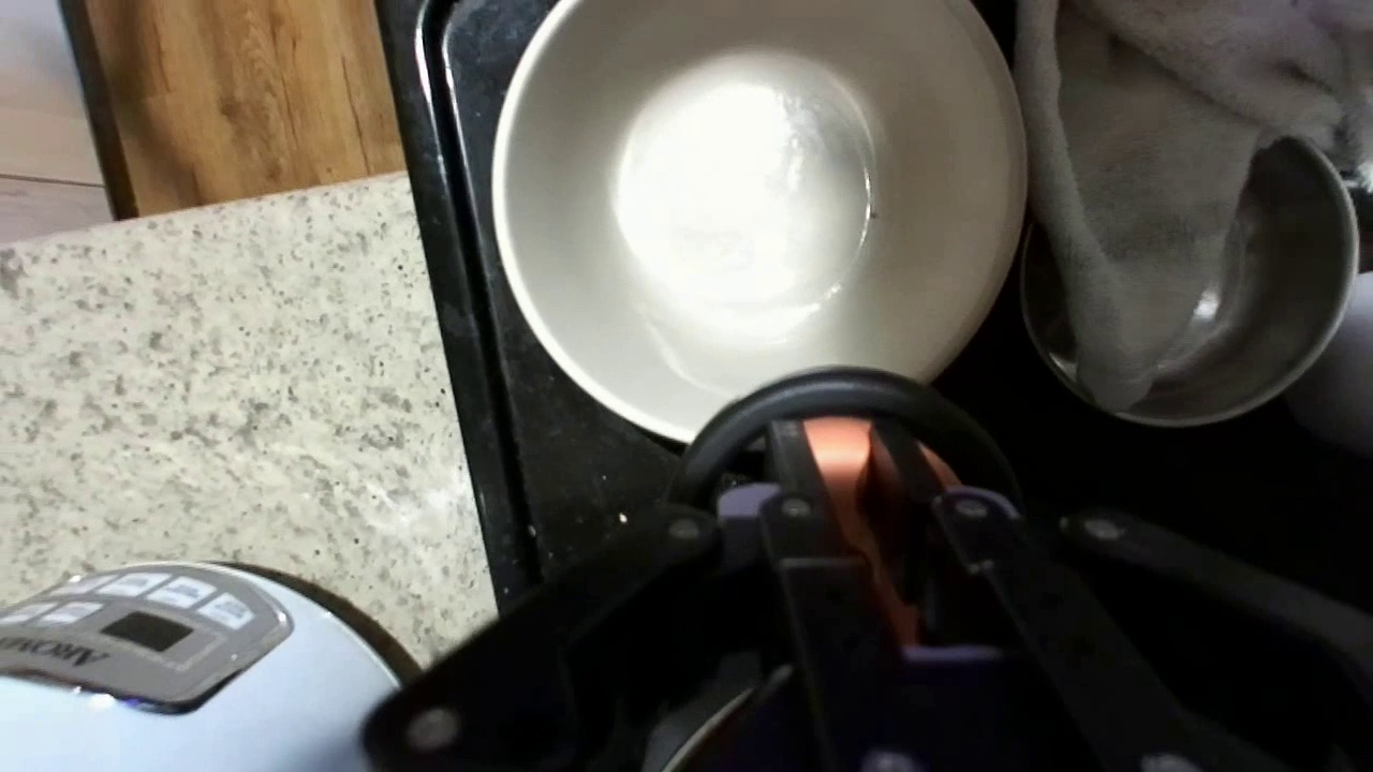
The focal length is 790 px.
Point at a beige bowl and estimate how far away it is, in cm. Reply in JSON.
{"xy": [759, 169], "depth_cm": 29.9}
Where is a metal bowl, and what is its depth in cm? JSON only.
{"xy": [1274, 298], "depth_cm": 29.4}
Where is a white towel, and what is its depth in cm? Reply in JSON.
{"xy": [1165, 84], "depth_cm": 25.1}
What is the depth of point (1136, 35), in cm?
24.7
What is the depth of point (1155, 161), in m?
0.258
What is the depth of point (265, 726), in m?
0.312
